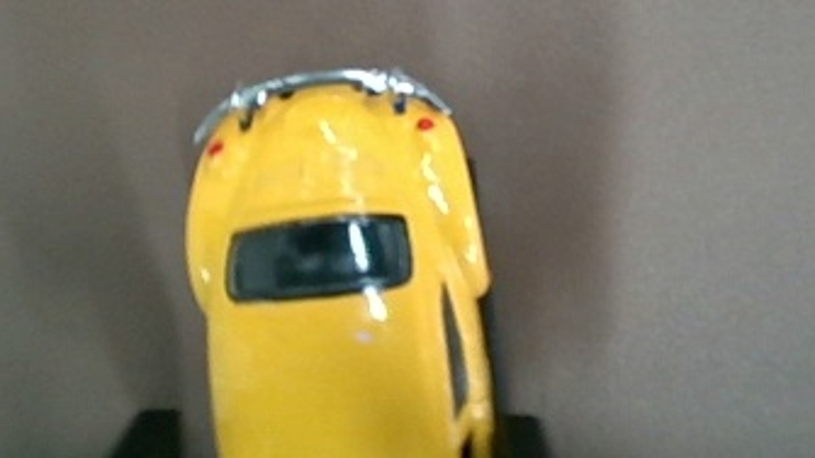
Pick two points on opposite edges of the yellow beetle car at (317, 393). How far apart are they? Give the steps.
Physical span ≈ 3.8 cm
Edges: (216, 410), (487, 367)
Span in pixels = sqrt((487 - 216)^2 + (410 - 367)^2) = 274 px
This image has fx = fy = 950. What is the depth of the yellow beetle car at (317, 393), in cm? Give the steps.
Depth = focal length * physical span / span in pixels = 950 * 3.8 / 274 = 13.2 cm
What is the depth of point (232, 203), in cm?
13.2
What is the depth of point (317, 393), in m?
0.126
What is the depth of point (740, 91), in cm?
15.3
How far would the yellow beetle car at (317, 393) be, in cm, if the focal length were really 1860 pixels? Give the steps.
Depth = focal length * physical span / span in pixels = 1860 * 3.8 / 274 = 25.8 cm
